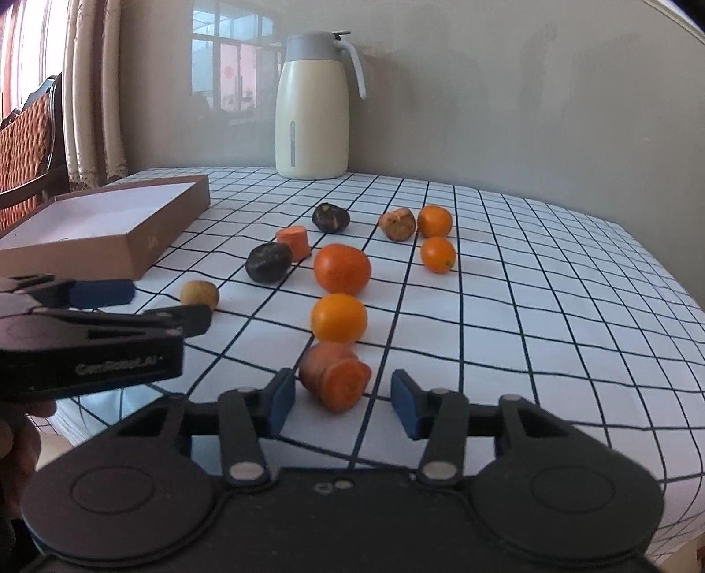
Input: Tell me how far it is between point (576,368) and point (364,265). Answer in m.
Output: 0.169m
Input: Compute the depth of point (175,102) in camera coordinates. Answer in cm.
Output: 62.2cm
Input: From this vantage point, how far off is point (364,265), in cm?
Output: 23.2cm
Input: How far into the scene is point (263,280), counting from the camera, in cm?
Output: 25.1cm
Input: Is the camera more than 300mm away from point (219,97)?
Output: yes
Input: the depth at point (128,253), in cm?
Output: 24.0cm
